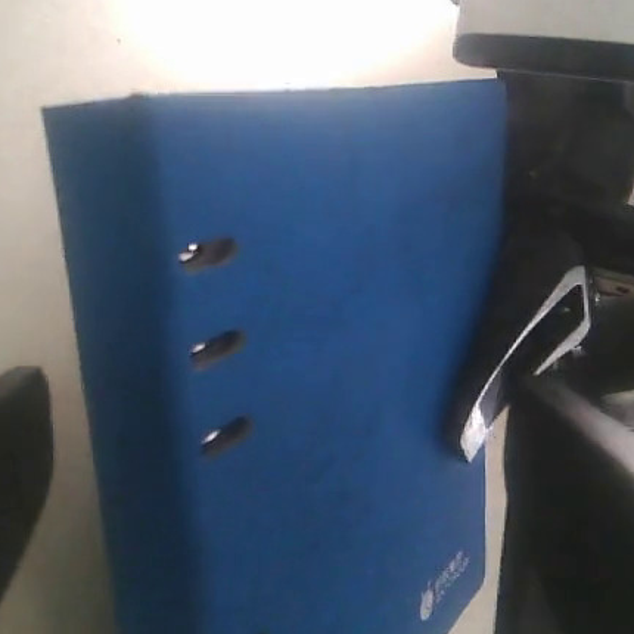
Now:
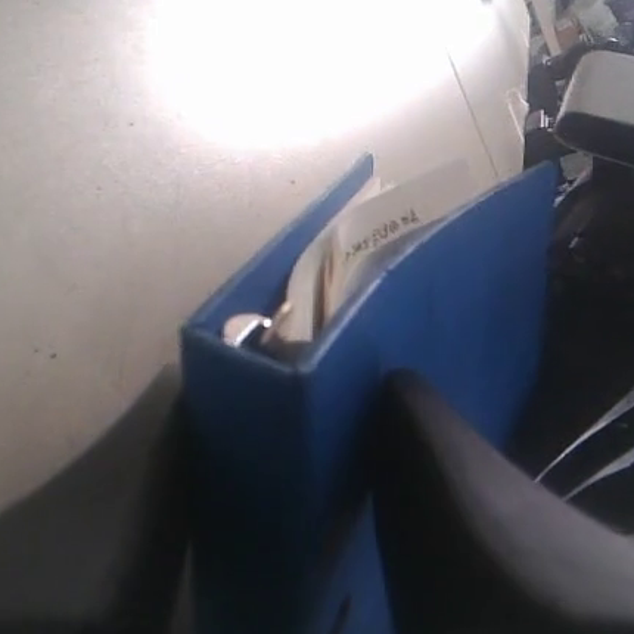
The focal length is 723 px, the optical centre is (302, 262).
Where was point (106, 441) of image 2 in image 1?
on the gripper
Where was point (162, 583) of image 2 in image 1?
on the gripper
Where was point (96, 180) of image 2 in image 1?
hidden
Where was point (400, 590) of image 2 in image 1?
on the gripper
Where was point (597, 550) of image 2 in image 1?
on the gripper
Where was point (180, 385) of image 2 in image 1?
on the gripper
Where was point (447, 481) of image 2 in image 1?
on the gripper
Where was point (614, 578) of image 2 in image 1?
on the gripper
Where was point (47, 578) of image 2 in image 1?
on the gripper
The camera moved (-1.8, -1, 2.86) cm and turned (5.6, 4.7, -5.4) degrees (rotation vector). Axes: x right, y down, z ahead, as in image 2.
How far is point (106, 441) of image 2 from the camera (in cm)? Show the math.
Same point in image 1: it moves with the camera, so can't triangulate
Estimated depth ≈ 9.1 cm
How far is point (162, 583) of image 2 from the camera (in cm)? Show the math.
Same point in image 1: it moves with the camera, so can't triangulate
Estimated depth ≈ 8.7 cm
